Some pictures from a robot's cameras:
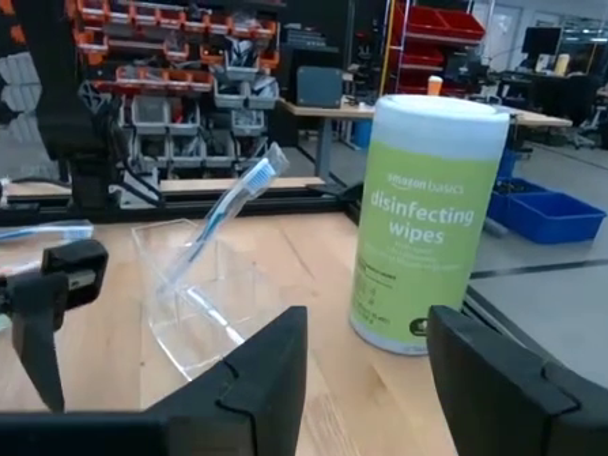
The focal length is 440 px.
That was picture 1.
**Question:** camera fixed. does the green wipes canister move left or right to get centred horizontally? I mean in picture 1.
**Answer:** Left.

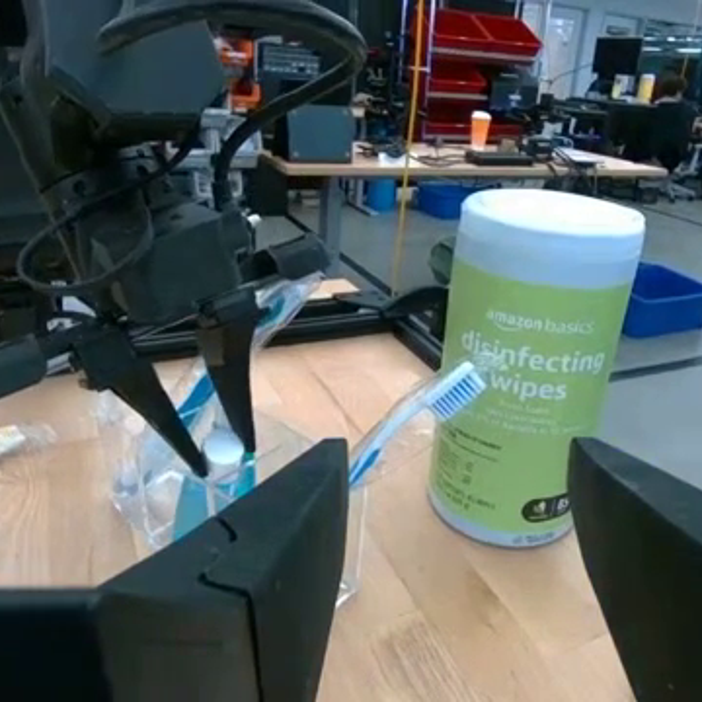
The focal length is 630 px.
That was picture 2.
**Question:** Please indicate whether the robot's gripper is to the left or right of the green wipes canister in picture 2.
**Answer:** Left.

